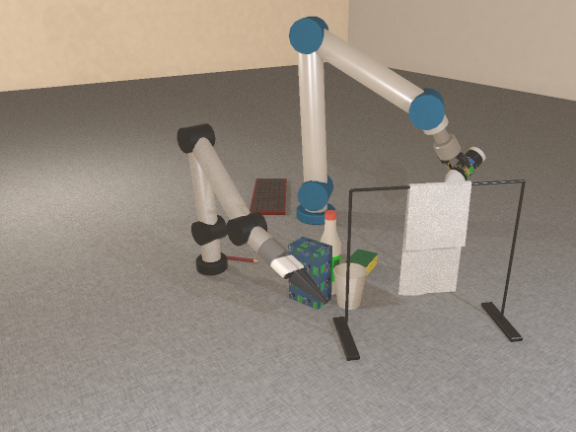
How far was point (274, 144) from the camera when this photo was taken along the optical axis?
9.279 feet

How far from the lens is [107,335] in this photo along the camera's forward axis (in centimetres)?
133.0

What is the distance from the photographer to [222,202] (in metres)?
1.389

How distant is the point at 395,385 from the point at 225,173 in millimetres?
670

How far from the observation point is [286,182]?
2.253m

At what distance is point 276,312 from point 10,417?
1.986ft

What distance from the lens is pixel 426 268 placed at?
1.247 meters

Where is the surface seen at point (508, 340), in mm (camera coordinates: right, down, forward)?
(527, 298, 1263)

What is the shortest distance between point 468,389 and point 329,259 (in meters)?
0.459

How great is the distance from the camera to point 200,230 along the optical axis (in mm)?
1532

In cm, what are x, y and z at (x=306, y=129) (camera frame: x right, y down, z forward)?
(6.2, -28.6, 179.7)

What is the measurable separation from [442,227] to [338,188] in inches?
41.24

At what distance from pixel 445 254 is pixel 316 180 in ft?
2.317

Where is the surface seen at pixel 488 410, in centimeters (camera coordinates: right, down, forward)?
(40.0, 38.9, 105.9)

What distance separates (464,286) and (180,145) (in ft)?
2.858

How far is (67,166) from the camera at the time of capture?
8.265 ft

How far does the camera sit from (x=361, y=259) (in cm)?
156.9

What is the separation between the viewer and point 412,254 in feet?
4.025
